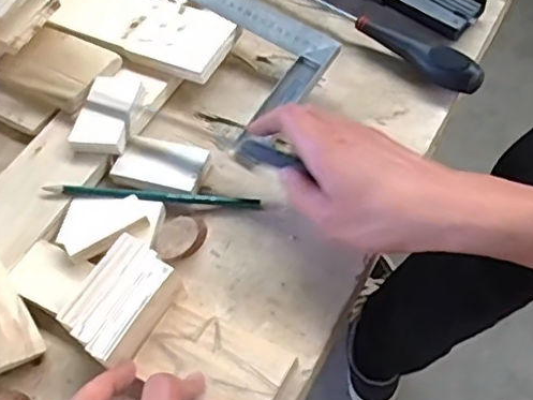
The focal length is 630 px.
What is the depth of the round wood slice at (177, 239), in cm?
47.6
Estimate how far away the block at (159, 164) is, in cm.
51.2
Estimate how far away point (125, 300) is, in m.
0.406
